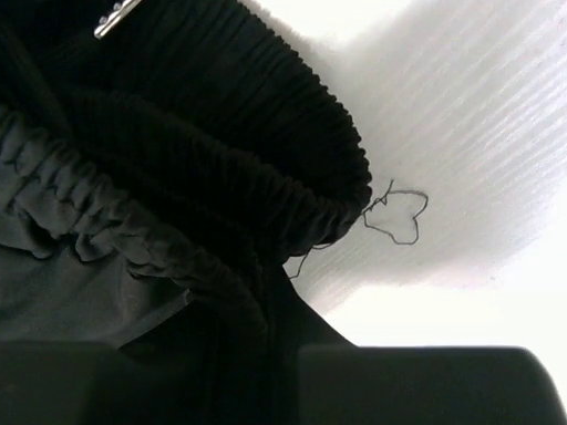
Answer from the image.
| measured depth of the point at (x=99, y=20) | 9.2 centimeters |
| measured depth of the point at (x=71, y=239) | 11.8 centimeters |
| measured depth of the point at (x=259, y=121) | 10.3 centimeters |
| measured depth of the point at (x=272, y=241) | 11.1 centimeters |
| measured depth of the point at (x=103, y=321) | 14.5 centimeters |
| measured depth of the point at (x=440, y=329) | 16.1 centimeters |
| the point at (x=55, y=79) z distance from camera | 9.6 centimeters |
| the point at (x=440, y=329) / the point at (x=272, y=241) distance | 8.6 centimeters |
